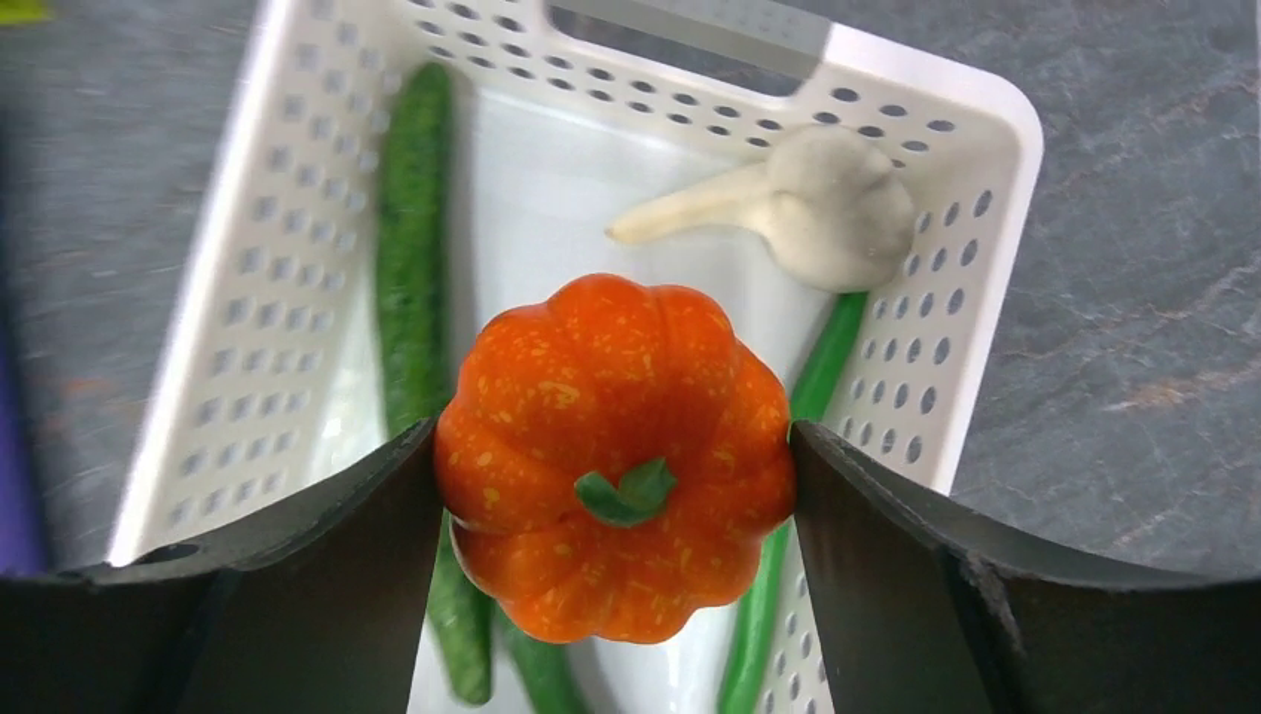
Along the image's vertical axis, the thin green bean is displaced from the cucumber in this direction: down.
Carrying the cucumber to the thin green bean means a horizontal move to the right in the frame.
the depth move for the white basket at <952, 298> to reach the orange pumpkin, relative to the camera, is closer
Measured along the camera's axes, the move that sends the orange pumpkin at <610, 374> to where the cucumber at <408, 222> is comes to 73 mm to the left, 50 mm up and 104 mm forward.
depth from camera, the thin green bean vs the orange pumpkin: farther
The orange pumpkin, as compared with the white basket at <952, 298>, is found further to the left in the image.
